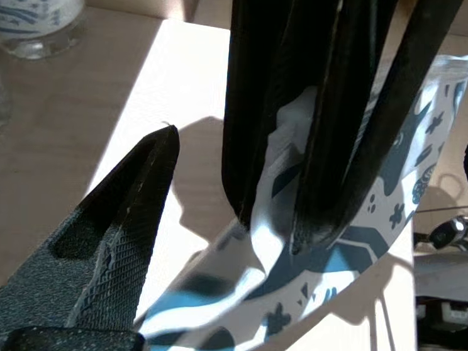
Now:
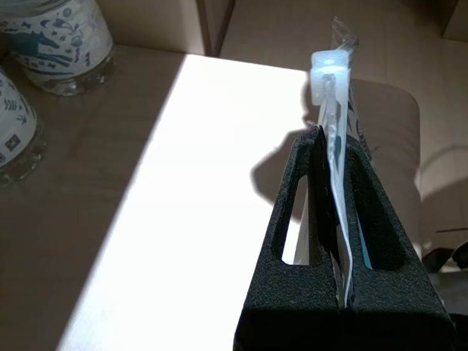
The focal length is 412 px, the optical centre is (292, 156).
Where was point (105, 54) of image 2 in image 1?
[75, 14]
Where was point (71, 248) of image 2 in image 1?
[40, 222]
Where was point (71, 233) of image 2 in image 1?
[39, 205]
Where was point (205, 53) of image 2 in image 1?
[183, 18]
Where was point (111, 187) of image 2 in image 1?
[84, 157]
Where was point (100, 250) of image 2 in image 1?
hidden
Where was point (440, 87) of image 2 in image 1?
hidden
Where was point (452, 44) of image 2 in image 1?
hidden
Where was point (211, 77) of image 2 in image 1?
[191, 44]
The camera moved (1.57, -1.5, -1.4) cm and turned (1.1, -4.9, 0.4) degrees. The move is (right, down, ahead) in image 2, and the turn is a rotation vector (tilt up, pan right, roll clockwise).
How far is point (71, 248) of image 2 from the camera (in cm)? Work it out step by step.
Match in image 1: (40, 222)
Lens distortion: small
With the camera's turn undone = (40, 222) rotated by (-1.1, 4.9, -0.4) degrees = (86, 228)
Shift in y = 228 − 248 = -20 px
Pixels from centre = 228 − 156 = 72 px
Depth = (focal length × move down − pixels from centre × move ahead) / shift = (412 × (-1.5) − 72 × (-1.4)) / (-20) = (-618 − (-100.8)) / (-20) = -517.2 / (-20) = 25.9 cm
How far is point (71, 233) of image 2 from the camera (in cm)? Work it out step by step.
Match in image 1: (39, 205)
Lens distortion: small
With the camera's turn undone = (39, 205) rotated by (-1.1, 4.9, -0.4) degrees = (85, 212)
Shift in y = 212 − 233 = -21 px
Pixels from centre = 212 − 156 = 56 px
Depth = (focal length × move down − pixels from centre × move ahead) / shift = (412 × (-1.5) − 56 × (-1.4)) / (-21) = (-618 − (-78.4)) / (-21) = -539.6 / (-21) = 25.7 cm
